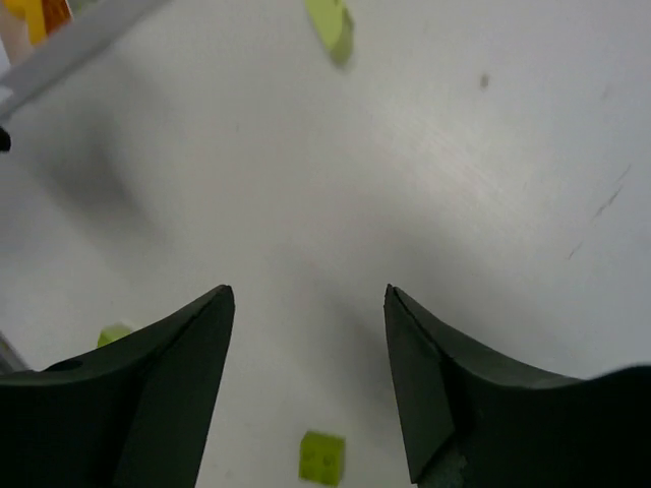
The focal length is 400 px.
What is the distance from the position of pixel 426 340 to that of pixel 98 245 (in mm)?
373

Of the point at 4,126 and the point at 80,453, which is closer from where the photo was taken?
the point at 80,453

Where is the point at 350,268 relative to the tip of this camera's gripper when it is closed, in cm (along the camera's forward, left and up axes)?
(15.6, -2.5, 0.2)

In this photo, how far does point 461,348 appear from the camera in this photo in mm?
89

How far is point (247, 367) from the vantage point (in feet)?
1.11

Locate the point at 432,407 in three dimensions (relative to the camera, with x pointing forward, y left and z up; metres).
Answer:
(0.089, -0.024, -0.035)

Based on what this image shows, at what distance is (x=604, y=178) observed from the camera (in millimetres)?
251

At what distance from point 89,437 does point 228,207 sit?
282 mm

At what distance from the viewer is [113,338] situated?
0.35m

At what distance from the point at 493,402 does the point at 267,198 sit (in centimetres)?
28.0

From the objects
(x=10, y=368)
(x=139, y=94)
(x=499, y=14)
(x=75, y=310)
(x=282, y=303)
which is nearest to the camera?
(x=499, y=14)

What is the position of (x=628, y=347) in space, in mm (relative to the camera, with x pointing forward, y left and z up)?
(254, -195, -63)

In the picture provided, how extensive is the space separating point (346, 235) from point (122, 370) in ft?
0.79

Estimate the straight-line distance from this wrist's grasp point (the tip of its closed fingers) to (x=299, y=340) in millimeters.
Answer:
183

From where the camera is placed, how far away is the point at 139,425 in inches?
3.02

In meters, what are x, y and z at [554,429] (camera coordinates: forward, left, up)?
(0.048, -0.028, -0.022)

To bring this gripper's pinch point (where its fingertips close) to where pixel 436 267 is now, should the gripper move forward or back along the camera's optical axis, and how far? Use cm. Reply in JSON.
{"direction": "forward", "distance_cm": 13.6}

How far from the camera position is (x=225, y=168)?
330 millimetres

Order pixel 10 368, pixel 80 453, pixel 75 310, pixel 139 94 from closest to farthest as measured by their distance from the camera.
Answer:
pixel 80 453
pixel 139 94
pixel 75 310
pixel 10 368

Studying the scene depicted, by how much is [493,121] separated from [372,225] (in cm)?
10.8

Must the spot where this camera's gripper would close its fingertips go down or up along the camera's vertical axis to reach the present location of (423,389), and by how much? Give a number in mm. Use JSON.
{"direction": "down", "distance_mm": 17}

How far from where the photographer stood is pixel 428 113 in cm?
27.9

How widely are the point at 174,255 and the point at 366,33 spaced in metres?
0.24

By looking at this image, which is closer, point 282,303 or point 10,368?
point 282,303

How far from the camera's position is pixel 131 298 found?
37.1cm

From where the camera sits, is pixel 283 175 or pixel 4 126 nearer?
pixel 283 175

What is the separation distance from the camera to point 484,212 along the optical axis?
0.27 meters
